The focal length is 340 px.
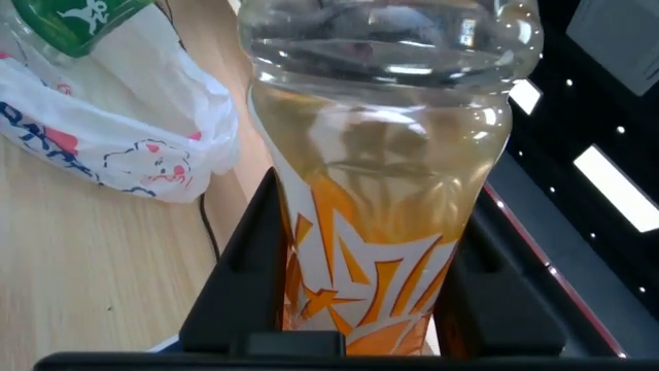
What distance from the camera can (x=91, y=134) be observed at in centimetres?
26.5

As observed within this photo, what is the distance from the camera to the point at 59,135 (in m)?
0.253

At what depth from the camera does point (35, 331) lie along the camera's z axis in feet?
0.674

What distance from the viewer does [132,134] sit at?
0.282m

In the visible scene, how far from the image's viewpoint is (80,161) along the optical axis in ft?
0.906

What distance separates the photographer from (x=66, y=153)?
0.876ft

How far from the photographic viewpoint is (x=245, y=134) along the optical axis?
58.5 cm

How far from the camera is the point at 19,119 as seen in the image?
240 mm
